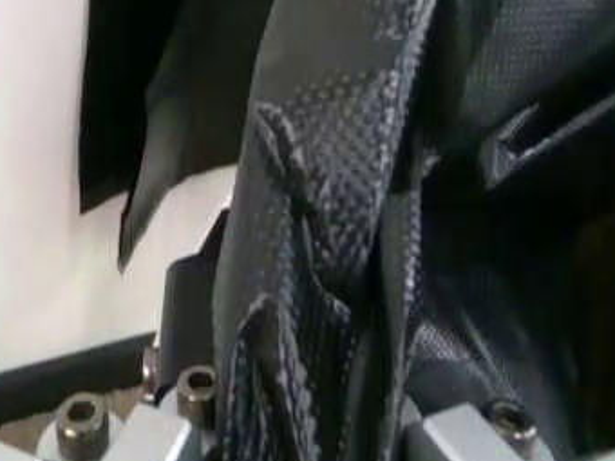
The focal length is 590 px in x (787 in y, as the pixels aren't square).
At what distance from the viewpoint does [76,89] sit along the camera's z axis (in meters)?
0.339

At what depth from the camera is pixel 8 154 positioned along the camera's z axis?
33.5 cm

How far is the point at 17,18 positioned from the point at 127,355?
28.2cm

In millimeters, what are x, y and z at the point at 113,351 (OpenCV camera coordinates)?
(-173, 82, 504)

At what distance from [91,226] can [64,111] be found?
87mm

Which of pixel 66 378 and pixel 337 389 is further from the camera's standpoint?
pixel 66 378

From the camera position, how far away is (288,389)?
8.3 cm

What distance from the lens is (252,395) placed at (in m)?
0.085

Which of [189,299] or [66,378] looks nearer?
[189,299]

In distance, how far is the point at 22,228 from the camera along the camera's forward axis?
37.2 centimetres

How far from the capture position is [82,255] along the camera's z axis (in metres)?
0.419

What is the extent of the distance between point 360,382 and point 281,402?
0.039 feet

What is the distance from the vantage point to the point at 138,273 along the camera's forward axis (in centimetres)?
46.6

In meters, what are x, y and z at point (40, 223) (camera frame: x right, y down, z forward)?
(-0.182, -0.004, 0.379)

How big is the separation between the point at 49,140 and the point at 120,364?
220mm

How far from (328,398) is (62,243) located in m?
0.363

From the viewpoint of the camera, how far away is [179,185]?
0.435m

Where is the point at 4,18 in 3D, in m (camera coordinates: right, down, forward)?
(-0.159, -0.084, 0.289)

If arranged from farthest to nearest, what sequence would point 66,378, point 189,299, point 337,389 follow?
point 66,378, point 189,299, point 337,389

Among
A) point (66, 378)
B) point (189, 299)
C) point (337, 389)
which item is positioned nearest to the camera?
point (337, 389)

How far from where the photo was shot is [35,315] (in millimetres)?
425
